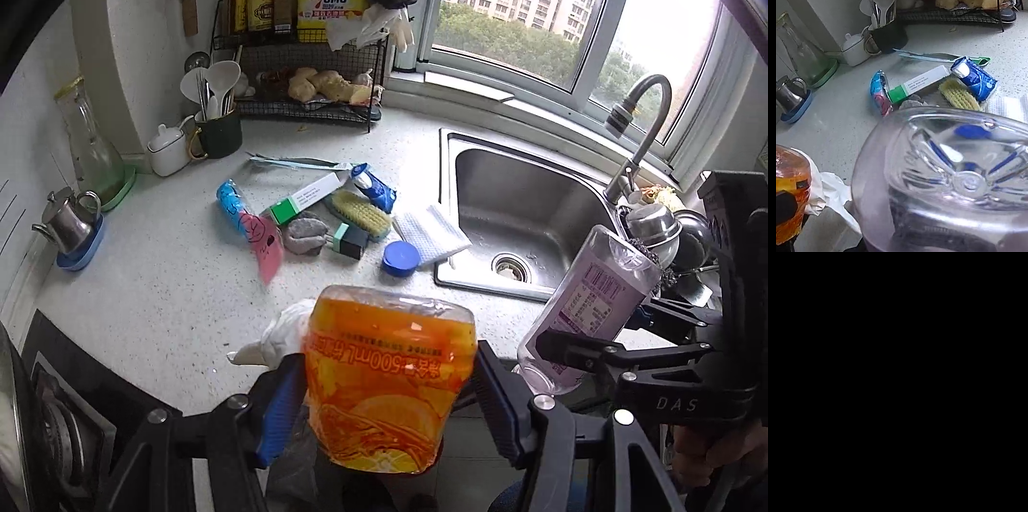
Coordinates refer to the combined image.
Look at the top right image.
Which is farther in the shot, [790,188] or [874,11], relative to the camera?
[874,11]

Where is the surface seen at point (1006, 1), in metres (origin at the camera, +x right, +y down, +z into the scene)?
(0.227, -0.313, 0.448)

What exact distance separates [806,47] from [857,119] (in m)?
0.332

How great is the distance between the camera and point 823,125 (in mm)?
537

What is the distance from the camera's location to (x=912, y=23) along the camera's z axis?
683mm

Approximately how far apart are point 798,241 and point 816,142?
227 millimetres

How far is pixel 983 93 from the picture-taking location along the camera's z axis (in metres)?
0.341

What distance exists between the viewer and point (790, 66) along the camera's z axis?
27.97 inches

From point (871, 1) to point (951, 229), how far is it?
2.170 ft

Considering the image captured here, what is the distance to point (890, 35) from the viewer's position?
1.858ft

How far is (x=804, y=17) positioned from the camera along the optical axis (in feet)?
2.104

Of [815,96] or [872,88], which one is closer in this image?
[872,88]

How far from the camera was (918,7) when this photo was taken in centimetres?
63.5

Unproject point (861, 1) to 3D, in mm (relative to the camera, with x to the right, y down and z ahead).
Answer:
(-136, -374, 603)

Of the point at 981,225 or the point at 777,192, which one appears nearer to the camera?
the point at 981,225

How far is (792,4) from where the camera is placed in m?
0.610

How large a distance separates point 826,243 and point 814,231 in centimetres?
4.2
